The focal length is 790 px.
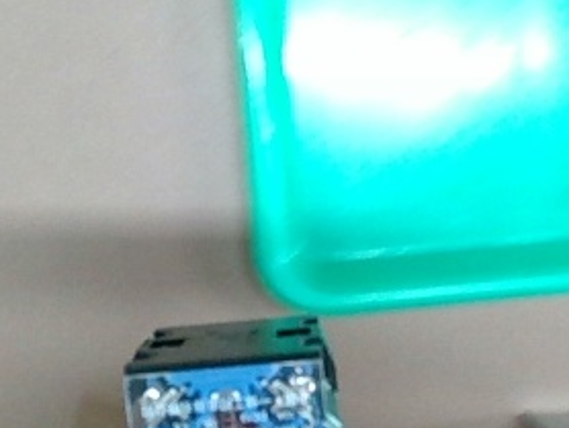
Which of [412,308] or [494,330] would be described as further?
[494,330]

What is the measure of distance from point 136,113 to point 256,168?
0.205ft

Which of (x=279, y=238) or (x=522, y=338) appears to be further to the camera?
(x=522, y=338)

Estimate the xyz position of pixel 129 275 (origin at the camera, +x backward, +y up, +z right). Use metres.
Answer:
(-0.353, -0.027, -0.068)

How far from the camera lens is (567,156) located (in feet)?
1.16

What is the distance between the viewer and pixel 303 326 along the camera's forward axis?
0.519 ft

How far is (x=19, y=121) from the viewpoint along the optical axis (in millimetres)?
346

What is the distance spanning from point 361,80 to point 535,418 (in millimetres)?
173

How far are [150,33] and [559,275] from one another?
204 millimetres

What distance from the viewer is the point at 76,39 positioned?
34.3 cm

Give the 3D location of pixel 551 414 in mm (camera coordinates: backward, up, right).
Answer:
(-363, -93, 124)

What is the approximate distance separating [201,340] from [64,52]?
0.23 m

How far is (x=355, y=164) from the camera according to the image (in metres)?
0.35

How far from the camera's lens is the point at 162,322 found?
35.5cm

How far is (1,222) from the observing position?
350mm

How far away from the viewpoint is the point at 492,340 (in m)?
0.36

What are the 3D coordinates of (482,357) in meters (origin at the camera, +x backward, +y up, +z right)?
(-0.360, -0.066, 0.090)

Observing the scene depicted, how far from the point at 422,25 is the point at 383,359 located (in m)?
0.15

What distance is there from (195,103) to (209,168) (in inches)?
1.15

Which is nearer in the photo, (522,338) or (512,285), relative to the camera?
(512,285)

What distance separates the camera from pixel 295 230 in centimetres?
34.7
